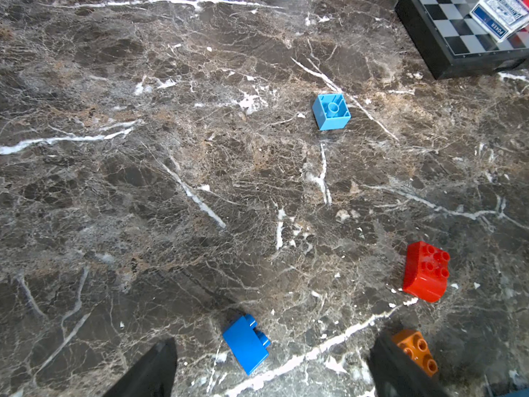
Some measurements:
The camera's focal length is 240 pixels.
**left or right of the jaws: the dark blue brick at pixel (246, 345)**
left

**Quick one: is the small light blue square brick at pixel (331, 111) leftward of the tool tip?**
no

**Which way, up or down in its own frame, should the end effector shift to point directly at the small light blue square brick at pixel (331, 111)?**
up

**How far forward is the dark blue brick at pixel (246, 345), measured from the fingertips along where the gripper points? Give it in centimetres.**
approximately 5.2 cm

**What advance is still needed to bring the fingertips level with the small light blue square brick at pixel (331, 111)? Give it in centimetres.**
approximately 22.7 cm

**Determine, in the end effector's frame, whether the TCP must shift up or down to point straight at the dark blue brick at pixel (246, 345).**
down

